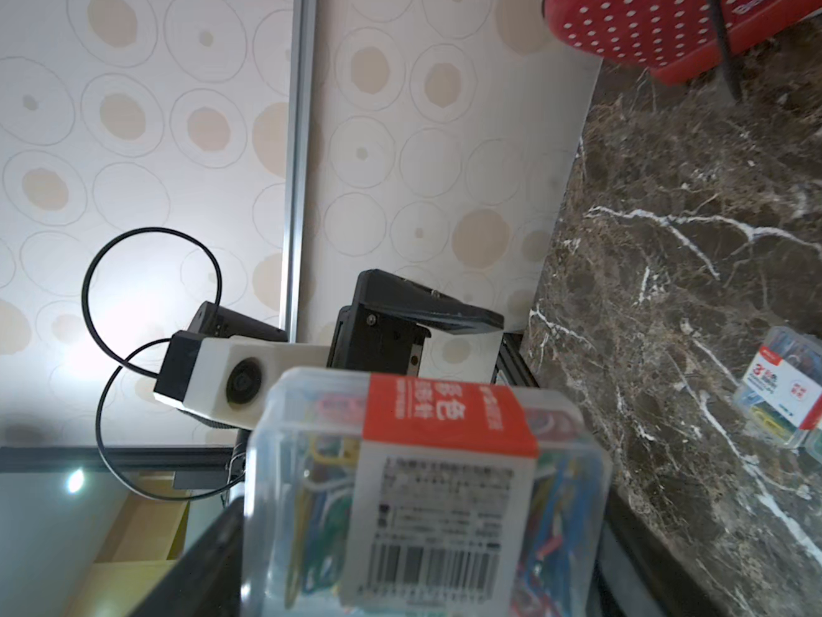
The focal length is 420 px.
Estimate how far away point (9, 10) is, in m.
0.52
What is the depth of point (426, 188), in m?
0.69
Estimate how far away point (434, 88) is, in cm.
63.3
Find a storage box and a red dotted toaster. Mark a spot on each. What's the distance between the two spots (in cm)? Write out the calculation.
Storage box: pixel (562, 542), depth: about 6.7 cm
Red dotted toaster: pixel (624, 0), depth: about 32.8 cm
Difference across the image: about 27.7 cm
Depth difference = 32.8 - 6.7 = 26.1 cm
Straight-line distance = sqrt(difference across the image^2 + depth difference^2) = sqrt(27.7^2 + 26.1^2) = 38.1 cm
